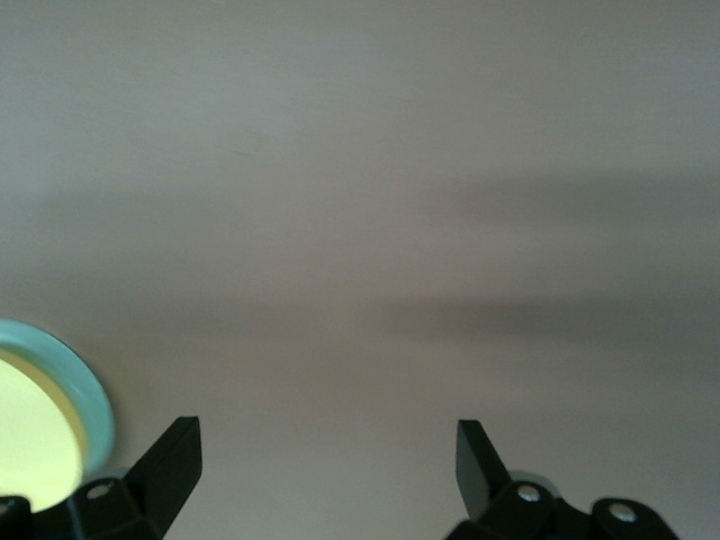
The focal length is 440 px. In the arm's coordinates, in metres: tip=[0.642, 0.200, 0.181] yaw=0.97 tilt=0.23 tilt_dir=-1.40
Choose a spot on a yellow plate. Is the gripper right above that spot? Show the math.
Yellow plate: at (33, 441)
Where the gripper would land: (385, 284)
Error right in the picture ≈ -0.299 m
Error up in the picture ≈ -0.137 m
Picture right, in the arm's axes = (cos(yaw), sin(yaw)) = (cos(0.97), sin(0.97)) = (0.565, 0.825)
Picture up, in the arm's axes = (-sin(yaw), cos(yaw)) = (-0.825, 0.565)
Move = error right × picture right + error up × picture up = -0.299 × (0.565, 0.825) + (-0.137) × (-0.825, 0.565) = (-0.056, -0.324) m
Target = tip + move = (0.642, 0.200) + (-0.056, -0.324) = (0.586, -0.124) m
Length of the move = √((-0.056)² + (-0.324)²) = 0.329 m
Lined up (within 0.02 m)? 0.329 ≥ 0.02, so no
